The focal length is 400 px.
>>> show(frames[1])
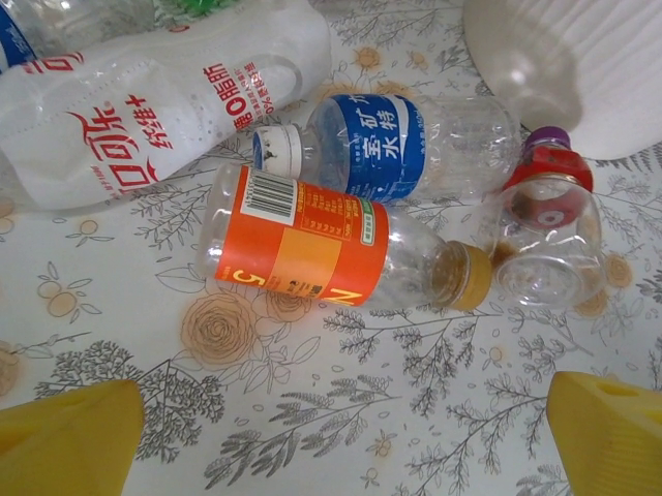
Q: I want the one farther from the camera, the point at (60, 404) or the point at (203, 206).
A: The point at (203, 206).
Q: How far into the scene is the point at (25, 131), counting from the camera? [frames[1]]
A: 18.6 centimeters.
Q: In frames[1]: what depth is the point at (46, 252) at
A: 20.6 centimeters.
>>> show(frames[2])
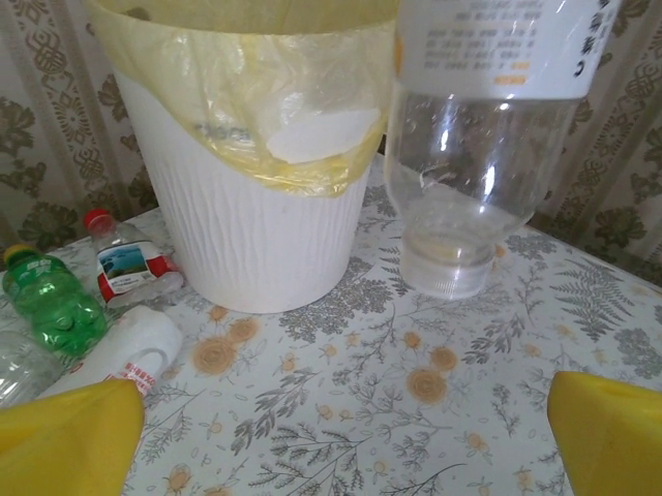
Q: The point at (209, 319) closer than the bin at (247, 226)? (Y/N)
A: N.
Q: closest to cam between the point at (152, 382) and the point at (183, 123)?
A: The point at (183, 123).
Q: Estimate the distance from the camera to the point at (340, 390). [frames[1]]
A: 22.5 centimeters.
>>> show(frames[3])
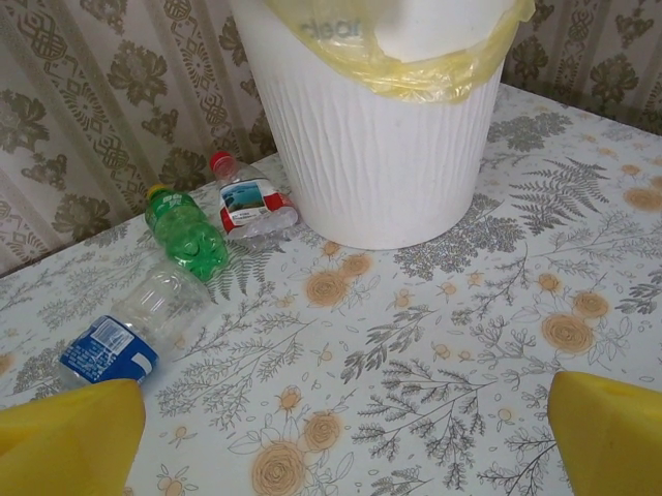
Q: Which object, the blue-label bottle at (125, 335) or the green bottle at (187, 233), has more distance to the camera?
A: The green bottle.
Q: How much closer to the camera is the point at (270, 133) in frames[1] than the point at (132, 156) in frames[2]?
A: 34.3 centimeters.
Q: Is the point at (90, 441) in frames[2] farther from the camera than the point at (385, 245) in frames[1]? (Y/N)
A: N.
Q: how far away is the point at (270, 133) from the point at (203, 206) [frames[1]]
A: 6.2 centimeters.
